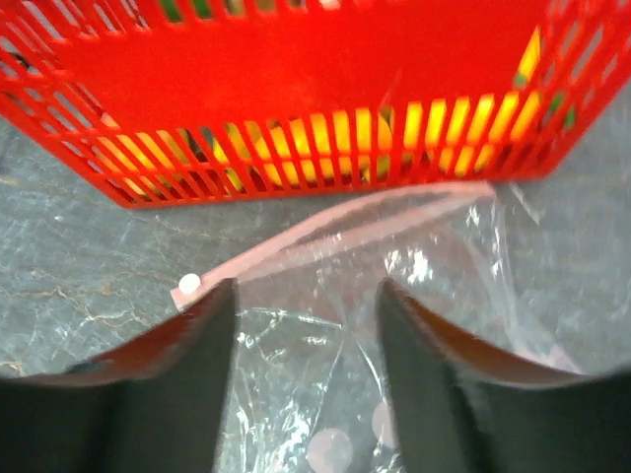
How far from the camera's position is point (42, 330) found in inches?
13.66

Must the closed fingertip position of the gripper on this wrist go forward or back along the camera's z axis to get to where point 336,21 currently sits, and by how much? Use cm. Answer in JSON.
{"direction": "forward", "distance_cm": 5.6}

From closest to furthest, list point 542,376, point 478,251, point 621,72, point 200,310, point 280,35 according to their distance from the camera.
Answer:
point 542,376, point 200,310, point 280,35, point 621,72, point 478,251

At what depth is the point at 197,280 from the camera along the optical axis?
306mm

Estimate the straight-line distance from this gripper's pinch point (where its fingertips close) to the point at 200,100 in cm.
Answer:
16.1

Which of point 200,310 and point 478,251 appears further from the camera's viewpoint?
point 478,251

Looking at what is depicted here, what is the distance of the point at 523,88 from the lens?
0.248 meters

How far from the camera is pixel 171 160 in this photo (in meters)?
0.318

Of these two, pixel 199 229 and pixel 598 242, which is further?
pixel 199 229

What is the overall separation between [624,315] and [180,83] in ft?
1.068

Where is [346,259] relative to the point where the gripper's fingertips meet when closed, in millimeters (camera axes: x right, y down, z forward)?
(28, 1, 192)

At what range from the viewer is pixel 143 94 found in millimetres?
250

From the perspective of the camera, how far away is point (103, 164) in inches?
12.53

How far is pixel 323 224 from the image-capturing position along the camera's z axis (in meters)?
0.339

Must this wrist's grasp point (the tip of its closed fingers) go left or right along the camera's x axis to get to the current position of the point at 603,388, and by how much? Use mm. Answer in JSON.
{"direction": "right", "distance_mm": 30}

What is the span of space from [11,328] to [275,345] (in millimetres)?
229

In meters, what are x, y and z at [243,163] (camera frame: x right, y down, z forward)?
(-0.055, -0.055, 0.321)

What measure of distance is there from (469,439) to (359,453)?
0.234 meters

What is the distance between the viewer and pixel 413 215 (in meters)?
0.354

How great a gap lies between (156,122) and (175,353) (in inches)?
8.94

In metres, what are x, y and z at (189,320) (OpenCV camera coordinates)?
(-0.030, 0.020, 0.103)

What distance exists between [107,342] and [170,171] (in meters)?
0.143

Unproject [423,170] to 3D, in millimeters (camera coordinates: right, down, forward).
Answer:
(86, -52, 341)

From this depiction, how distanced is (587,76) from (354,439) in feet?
0.851

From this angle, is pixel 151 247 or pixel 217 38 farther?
pixel 151 247

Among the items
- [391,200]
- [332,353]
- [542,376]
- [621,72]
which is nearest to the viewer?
[542,376]

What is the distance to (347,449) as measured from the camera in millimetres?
273
